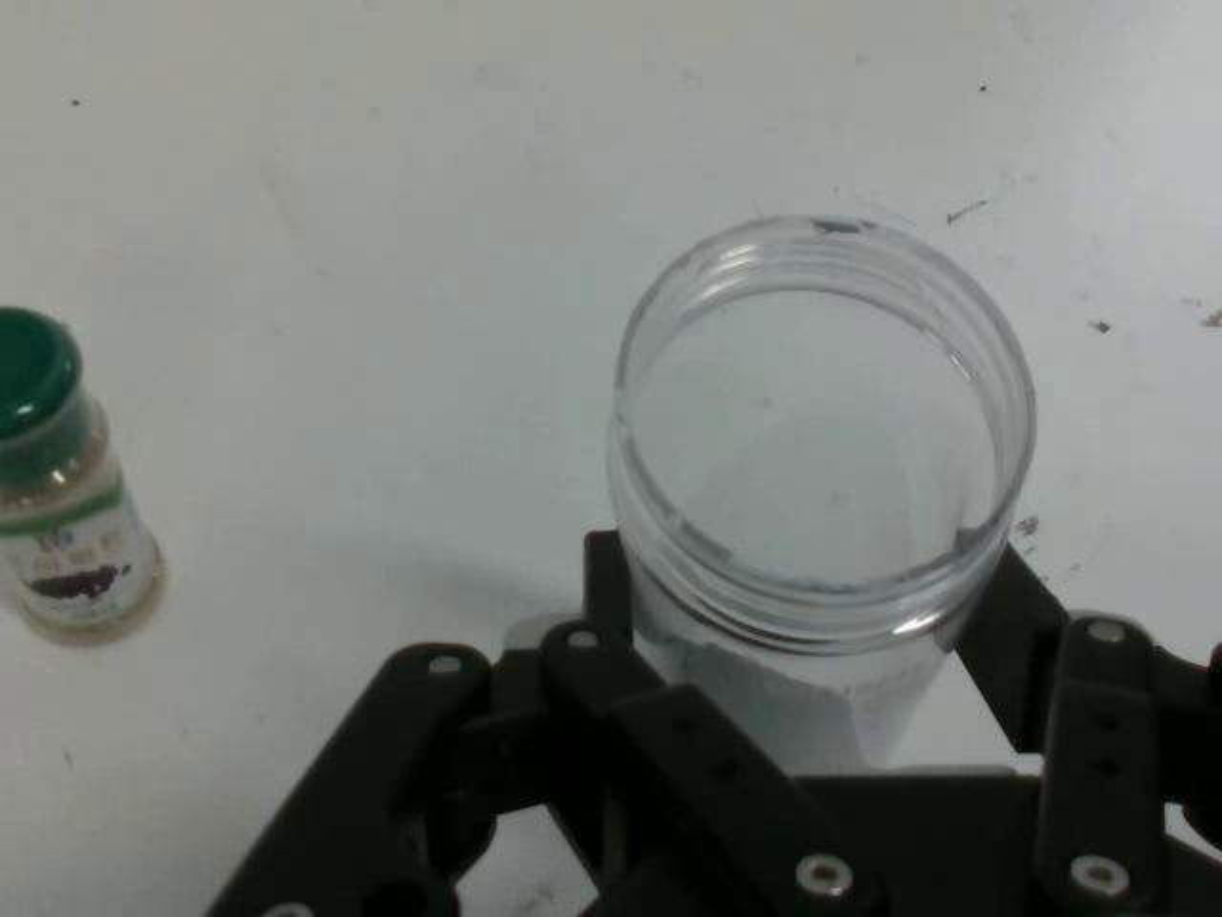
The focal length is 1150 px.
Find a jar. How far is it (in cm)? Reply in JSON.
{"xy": [79, 553], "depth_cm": 29.2}
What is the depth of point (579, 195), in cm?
43.5
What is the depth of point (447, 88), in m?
0.46
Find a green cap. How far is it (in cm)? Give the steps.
Pixel: (44, 411)
Edges: (45, 318), (45, 476)
Size in the image = 476 - 318 = 158 px
Actual size ≈ 3.6 cm
Depth = focal length · actual size / size in the image = 1150 · 3.6 / 158 = 26.2 cm
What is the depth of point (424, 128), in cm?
44.9
